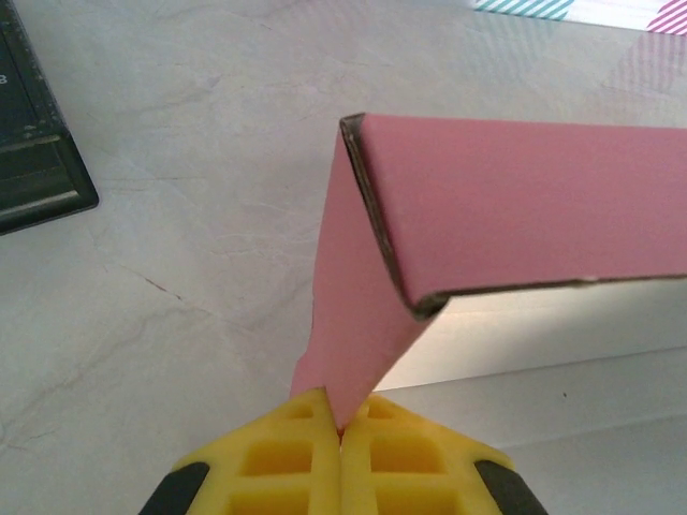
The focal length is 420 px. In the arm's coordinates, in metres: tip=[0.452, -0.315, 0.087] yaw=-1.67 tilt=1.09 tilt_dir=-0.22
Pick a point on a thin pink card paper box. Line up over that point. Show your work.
Thin pink card paper box: pixel (516, 204)
Where the gripper would land: (340, 418)
Offset right in the picture ≈ 0.014 m
Offset up in the picture ≈ 0.015 m
Picture right, in the arm's axes = (cos(yaw), sin(yaw)) = (cos(-1.67), sin(-1.67)) = (-0.099, -0.995)
Picture up, in the arm's axes = (-sin(yaw), cos(yaw)) = (0.995, -0.099)
Move = offset right * picture right + offset up * picture up = 0.014 * (-0.099, -0.995) + 0.015 * (0.995, -0.099) = (0.014, -0.015) m
Target = tip + move = (0.452, -0.315) + (0.014, -0.015) = (0.466, -0.330) m
Length of the move = sqrt(0.014^2 + (-0.015)^2) = 0.021 m
Already lined up (within 0.02 m)? 0.021 >= 0.02, so no
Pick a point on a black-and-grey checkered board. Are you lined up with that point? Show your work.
Black-and-grey checkered board: pixel (32, 140)
Where the gripper would land: (340, 418)
Offset right in the picture ≈ -0.105 m
Offset up in the picture ≈ 0.096 m
Picture right, in the arm's axes = (cos(yaw), sin(yaw)) = (cos(-1.67), sin(-1.67)) = (-0.099, -0.995)
Picture up, in the arm's axes = (-sin(yaw), cos(yaw)) = (0.995, -0.099)
Move = offset right * picture right + offset up * picture up = -0.105 * (-0.099, -0.995) + 0.096 * (0.995, -0.099) = (0.106, 0.095) m
Target = tip + move = (0.452, -0.315) + (0.106, 0.095) = (0.558, -0.220) m
Length of the move = sqrt(0.106^2 + 0.095^2) = 0.142 m
Lined up (within 0.02 m)? 0.142 >= 0.02, so no
